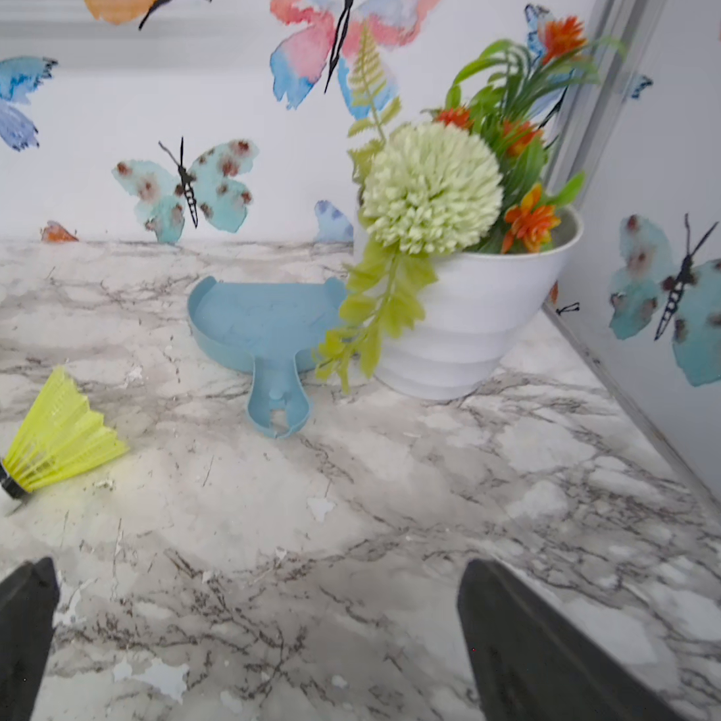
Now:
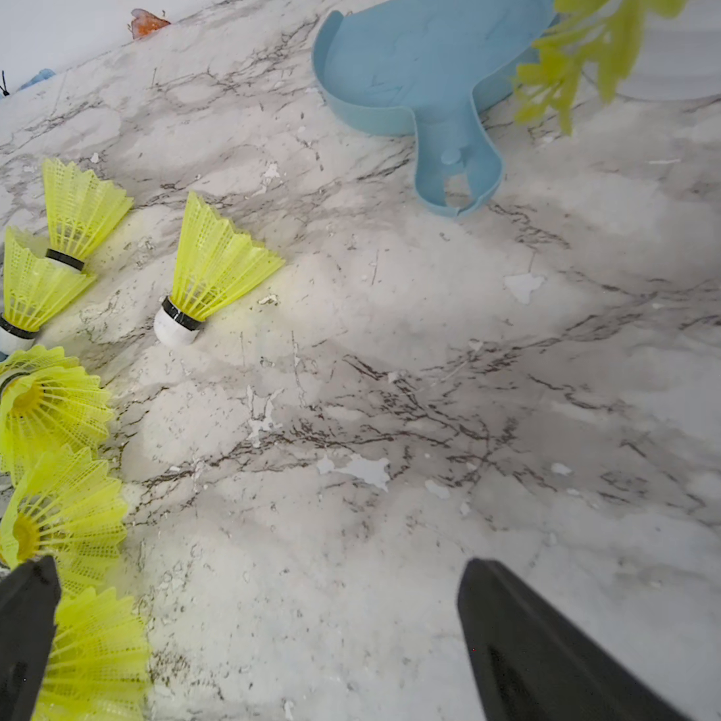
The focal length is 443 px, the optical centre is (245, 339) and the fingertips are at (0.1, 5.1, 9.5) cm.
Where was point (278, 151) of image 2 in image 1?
[146, 358]
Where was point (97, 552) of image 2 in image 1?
out of view
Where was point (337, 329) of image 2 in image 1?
[164, 522]
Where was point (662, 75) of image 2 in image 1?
[408, 379]
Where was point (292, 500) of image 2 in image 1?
[74, 714]
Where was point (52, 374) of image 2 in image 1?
out of view
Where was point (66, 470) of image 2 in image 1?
out of view
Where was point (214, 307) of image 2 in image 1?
[47, 479]
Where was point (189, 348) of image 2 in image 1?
[3, 521]
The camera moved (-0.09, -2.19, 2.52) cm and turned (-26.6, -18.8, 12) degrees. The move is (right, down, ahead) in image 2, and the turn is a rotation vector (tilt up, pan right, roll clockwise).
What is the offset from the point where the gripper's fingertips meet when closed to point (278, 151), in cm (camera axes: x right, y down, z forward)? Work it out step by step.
Match in image 1: (146, 358)
Lens distortion: small
With the camera's turn undone = (146, 358) rotated by (26.6, 18.8, -12) degrees = (276, 148)
Shift in y = 148 - 151 = -3 px, too small to triangulate
Depth ≈ 30.1 cm
Right of the camera ≈ 2.3 cm
Down from the camera ≈ -11.9 cm
From the fingertips = (right, down, depth) - fingertips = (2.3, -11.9, 30.1) - (0.1, 5.1, 9.5) = (2.2, -17.0, 20.6) cm
If I closed now, would that point be between the fingertips? no
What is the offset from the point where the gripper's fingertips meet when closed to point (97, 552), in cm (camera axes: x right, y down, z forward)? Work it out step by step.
Match in image 1: out of view, so can't triangulate
Depth ≈ 22.6 cm
Right of the camera ≈ -7.6 cm
Down from the camera ≈ 10.1 cm
From the fingertips = (right, down, depth) - fingertips = (-7.6, 10.1, 22.6) - (0.1, 5.1, 9.5) = (-7.7, 5.0, 13.1) cm
If I closed now, would that point be between the fingertips? no
